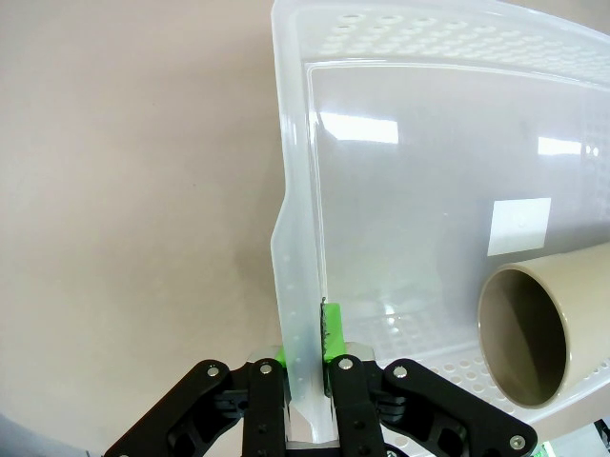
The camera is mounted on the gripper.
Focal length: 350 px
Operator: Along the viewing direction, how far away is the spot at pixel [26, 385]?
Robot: 25.7 cm
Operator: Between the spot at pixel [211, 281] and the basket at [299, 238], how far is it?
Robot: 11.9 cm
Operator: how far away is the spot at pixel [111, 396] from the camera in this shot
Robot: 25.2 cm
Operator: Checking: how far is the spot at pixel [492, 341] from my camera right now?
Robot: 19.7 cm
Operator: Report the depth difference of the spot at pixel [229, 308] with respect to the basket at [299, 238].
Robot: 10.8 cm
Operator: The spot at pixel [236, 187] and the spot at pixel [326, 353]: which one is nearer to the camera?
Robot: The spot at pixel [326, 353]
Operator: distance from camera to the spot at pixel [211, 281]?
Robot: 21.0 cm
